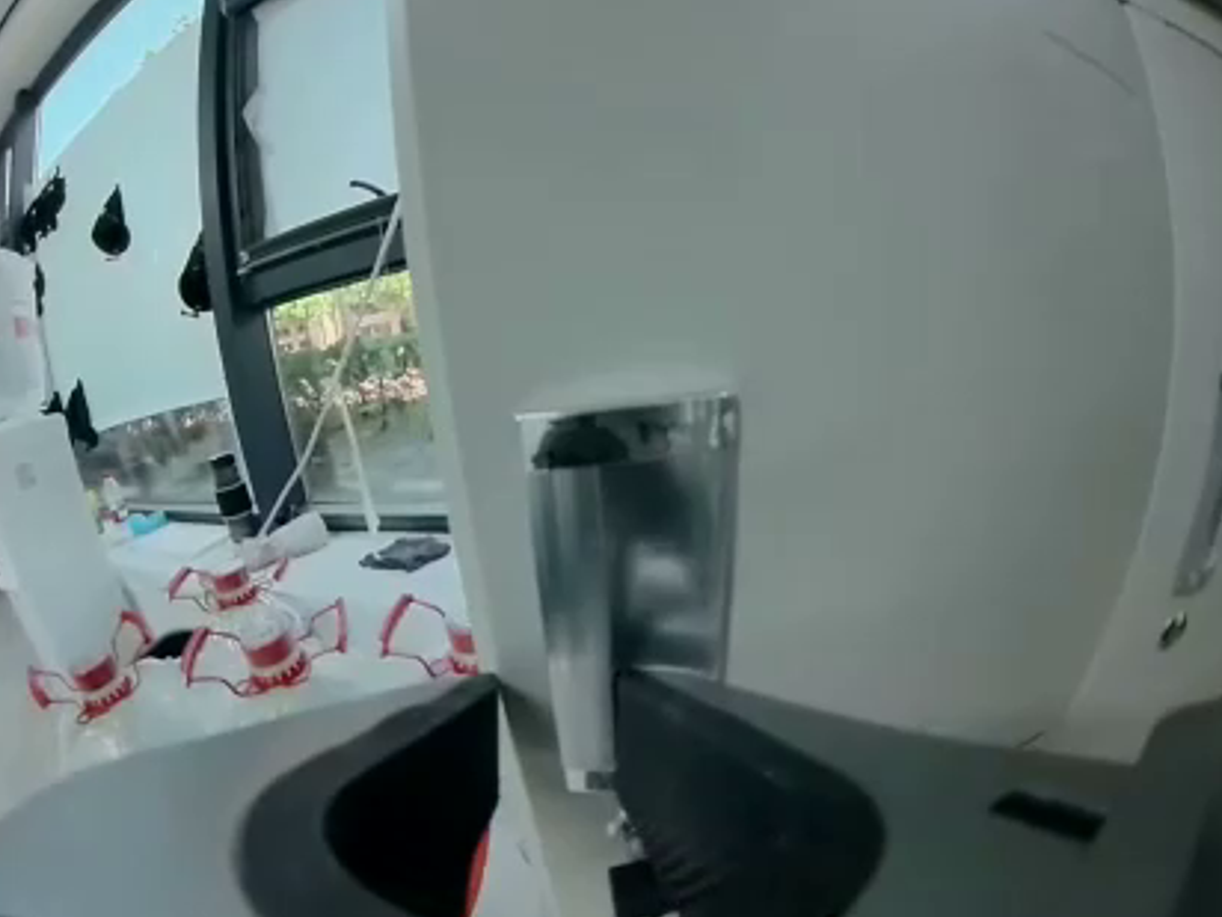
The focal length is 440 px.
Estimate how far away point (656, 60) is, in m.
0.076
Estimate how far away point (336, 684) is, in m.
0.448
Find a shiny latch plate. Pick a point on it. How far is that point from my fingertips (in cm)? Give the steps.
Where the fingertips would meet: at (586, 662), depth ≈ 11.0 cm
Shiny latch plate: at (639, 538), depth ≈ 9.3 cm
Ahead = object depth - fingertip depth = 9.3 - 11.0 = -1.7 cm
Right of the fingertips ≈ 1.0 cm
Down from the fingertips ≈ -3.6 cm
Total distance = √(ahead² + right² + down²) = √((-1.7)² + 1.0² + (-3.6)²) = 4.1 cm
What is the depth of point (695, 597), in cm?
9.5
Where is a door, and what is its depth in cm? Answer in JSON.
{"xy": [846, 241], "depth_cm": 8.3}
